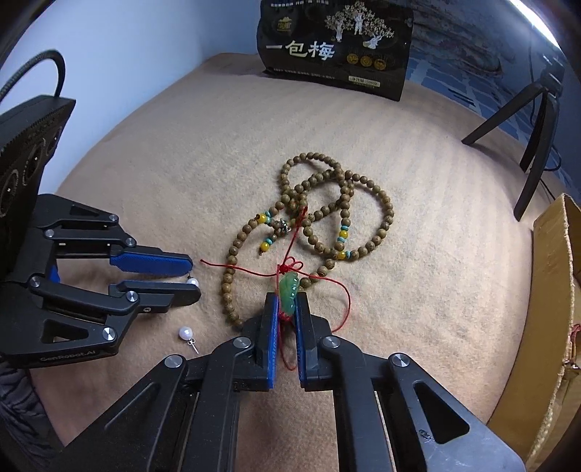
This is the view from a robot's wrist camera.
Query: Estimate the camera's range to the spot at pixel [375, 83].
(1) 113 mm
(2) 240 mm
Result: (2)
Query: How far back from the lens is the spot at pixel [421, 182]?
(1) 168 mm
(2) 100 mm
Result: (1)
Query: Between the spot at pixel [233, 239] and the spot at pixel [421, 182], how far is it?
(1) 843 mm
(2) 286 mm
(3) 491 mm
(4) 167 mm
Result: (4)
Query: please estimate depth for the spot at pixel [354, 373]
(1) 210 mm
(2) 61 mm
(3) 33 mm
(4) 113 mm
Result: (2)
